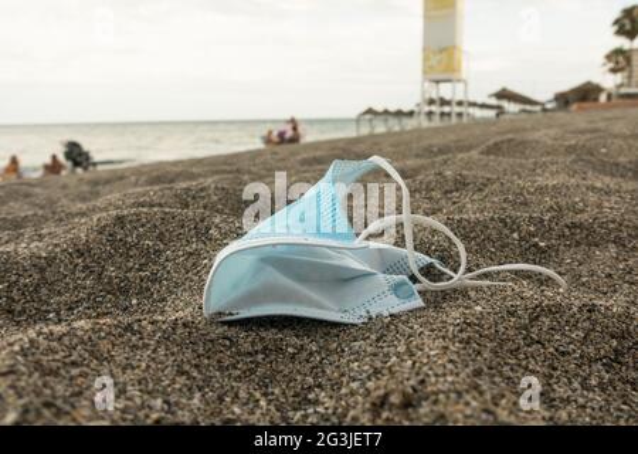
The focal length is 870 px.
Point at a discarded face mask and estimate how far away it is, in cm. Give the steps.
Pixel: (332, 261)
Edges: (210, 273), (550, 270)
Apparent span = sqrt((550 - 210)^2 + (273 - 270)^2) = 340 px
Actual span: about 19.2 cm
Depth = focal length * actual span / apparent span = 870 * 19.2 / 340 = 49.1 cm
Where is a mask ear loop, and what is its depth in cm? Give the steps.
Pixel: (445, 231)
Edges: (369, 159), (564, 287)
Apparent span = sqrt((564 - 369)^2 + (287 - 159)^2) = 233 px
Actual span: about 14.0 cm
Depth = focal length * actual span / apparent span = 870 * 14.0 / 233 = 52.3 cm
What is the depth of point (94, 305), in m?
0.553
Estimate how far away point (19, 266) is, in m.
0.612
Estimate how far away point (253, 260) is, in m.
0.488
